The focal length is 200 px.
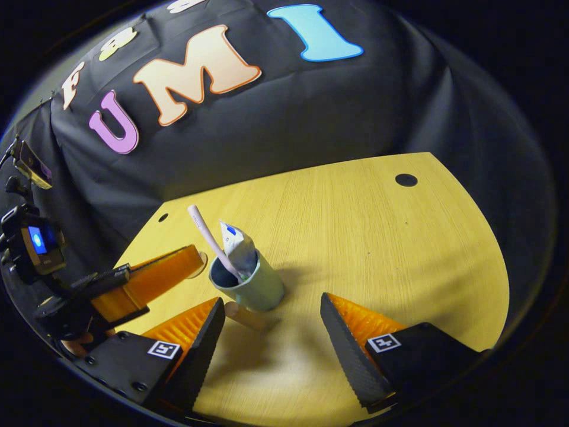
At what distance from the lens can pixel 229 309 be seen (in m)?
0.178

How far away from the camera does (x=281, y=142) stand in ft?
1.782

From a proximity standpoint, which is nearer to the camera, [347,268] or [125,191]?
[347,268]

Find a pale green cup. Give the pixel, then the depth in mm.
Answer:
(252,289), 213 mm

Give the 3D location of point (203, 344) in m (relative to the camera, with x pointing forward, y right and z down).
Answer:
(0.077, -0.044, 0.083)

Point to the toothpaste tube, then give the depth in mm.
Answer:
[238, 249], 203 mm

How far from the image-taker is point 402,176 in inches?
15.56

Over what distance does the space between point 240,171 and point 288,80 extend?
1.239 ft

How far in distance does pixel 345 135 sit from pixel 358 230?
33.5 centimetres

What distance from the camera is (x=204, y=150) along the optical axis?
1.923ft

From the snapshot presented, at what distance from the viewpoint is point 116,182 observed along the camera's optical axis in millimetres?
601

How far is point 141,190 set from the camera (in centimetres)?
69.7

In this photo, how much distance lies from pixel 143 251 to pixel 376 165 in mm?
810

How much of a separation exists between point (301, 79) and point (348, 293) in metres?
0.545

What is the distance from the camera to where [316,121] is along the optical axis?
1.565 feet

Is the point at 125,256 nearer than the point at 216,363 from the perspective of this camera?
No

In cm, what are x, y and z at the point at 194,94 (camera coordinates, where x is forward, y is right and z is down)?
(42.5, -25.9, -41.0)

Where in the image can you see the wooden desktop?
(364, 237)

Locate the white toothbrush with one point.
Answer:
(207,237)

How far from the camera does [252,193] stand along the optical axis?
579mm

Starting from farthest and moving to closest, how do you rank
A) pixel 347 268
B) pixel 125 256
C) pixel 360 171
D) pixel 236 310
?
pixel 125 256 → pixel 360 171 → pixel 347 268 → pixel 236 310
